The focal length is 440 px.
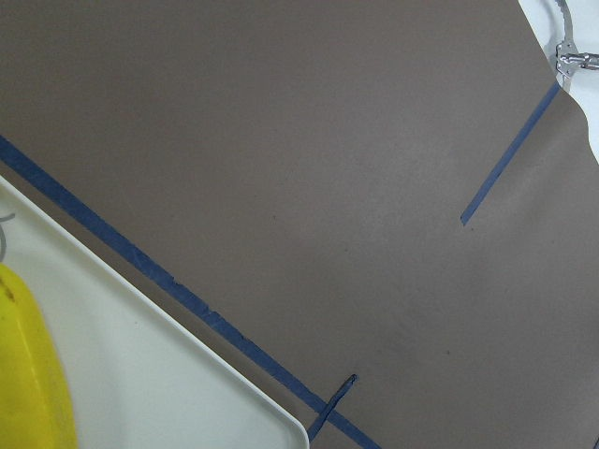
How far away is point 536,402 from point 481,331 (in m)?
0.137

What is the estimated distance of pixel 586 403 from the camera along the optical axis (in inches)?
21.01

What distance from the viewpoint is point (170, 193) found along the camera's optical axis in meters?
0.277

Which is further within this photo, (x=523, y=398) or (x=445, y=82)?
(x=523, y=398)

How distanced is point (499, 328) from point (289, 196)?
10.78 inches

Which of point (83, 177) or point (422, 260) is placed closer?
point (83, 177)

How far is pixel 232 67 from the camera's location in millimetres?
289

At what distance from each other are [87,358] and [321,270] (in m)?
0.169

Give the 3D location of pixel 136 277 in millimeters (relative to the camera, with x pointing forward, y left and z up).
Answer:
(272, 102, -32)

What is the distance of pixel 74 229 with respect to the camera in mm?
253

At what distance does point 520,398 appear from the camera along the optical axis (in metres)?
0.469

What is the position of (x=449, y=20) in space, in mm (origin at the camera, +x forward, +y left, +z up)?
(374, -129, 178)

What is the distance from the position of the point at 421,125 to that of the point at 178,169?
0.686ft

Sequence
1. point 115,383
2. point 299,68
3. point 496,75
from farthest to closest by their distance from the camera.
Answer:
point 496,75 → point 299,68 → point 115,383

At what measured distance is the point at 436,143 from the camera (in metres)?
0.380

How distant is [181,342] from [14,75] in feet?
0.601

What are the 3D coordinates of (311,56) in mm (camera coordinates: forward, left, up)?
(316, -8, 124)

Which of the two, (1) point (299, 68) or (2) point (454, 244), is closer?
(1) point (299, 68)

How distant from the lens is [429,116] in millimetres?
373

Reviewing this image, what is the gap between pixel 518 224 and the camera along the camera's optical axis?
0.441 m

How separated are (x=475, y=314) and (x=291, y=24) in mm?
311

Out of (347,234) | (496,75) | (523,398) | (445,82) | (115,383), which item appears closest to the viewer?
(115,383)

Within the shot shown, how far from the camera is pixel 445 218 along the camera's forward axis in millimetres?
393
